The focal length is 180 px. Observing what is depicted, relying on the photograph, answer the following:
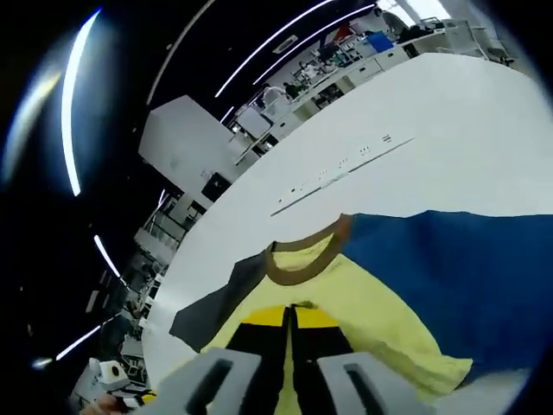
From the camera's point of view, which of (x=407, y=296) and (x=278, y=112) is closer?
(x=407, y=296)

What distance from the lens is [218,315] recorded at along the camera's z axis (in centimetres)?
26.7

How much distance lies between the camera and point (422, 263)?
10.3cm

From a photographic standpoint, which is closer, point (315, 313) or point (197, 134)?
point (315, 313)

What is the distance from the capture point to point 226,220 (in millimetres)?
631

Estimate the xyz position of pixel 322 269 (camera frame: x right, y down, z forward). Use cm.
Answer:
(3.7, 4.9, 17.6)

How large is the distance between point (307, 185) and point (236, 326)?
26.3 cm

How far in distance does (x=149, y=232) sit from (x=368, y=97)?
20.586 feet

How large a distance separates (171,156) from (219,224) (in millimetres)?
2638

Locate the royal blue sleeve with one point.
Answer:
[457, 268]

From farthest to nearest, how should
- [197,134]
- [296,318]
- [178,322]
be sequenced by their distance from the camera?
[197,134]
[178,322]
[296,318]

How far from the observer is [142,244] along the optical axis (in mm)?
4358

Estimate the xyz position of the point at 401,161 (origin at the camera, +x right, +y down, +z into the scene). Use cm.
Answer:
(14.4, -7.4, 18.6)

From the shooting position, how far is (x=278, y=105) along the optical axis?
6.023ft

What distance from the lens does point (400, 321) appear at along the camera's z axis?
9.1cm

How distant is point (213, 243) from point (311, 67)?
5752mm

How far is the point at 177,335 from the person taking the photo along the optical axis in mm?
345

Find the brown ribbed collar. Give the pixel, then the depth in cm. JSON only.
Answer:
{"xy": [302, 256], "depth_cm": 21.2}

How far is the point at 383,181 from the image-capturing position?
0.632ft
